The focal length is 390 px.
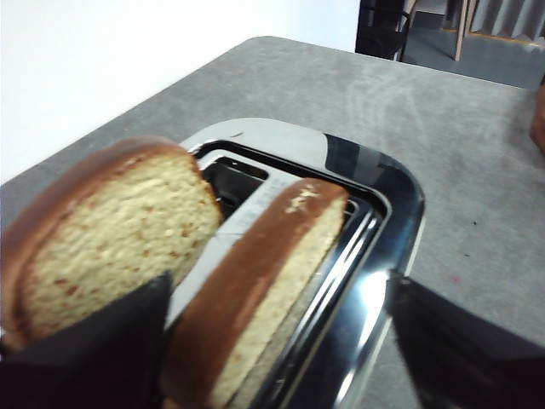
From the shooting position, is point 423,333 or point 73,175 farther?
point 73,175

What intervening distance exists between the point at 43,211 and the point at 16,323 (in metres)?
0.04

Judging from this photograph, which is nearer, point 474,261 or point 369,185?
point 369,185

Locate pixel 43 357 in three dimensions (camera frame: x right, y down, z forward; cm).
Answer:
(-4.7, 3.1, 7.8)

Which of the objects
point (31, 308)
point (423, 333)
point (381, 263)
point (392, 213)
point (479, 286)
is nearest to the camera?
point (423, 333)

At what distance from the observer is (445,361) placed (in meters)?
0.09

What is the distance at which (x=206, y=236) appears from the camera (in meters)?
0.20

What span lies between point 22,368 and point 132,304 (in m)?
0.04

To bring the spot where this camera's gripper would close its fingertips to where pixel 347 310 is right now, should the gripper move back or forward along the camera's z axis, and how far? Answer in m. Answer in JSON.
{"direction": "forward", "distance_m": 0.023}

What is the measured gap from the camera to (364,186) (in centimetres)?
21.3

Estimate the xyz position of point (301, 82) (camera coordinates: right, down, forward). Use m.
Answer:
(0.041, -0.225, 0.707)

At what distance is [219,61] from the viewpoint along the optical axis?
30.91 inches

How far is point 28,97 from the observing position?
50.0cm

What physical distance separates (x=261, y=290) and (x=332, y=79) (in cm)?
65.7

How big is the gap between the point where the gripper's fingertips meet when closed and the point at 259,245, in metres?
0.02

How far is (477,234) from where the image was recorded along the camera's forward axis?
0.43m

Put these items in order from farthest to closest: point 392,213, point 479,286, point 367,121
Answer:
point 367,121
point 479,286
point 392,213

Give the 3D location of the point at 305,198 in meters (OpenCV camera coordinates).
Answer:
(0.010, -0.003, 0.144)

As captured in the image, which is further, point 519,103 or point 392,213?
point 519,103

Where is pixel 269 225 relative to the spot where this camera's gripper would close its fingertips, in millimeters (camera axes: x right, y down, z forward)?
(-3, -20, -1)

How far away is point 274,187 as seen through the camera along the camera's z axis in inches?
8.49

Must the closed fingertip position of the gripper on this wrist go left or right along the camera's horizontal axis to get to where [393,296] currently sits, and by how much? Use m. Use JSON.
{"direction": "right", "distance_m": 0.036}

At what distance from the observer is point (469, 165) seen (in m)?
0.52

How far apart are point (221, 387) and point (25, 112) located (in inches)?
20.94

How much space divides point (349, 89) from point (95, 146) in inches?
16.75

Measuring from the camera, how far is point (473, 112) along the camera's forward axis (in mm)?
613

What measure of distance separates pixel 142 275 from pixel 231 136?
11.1 cm
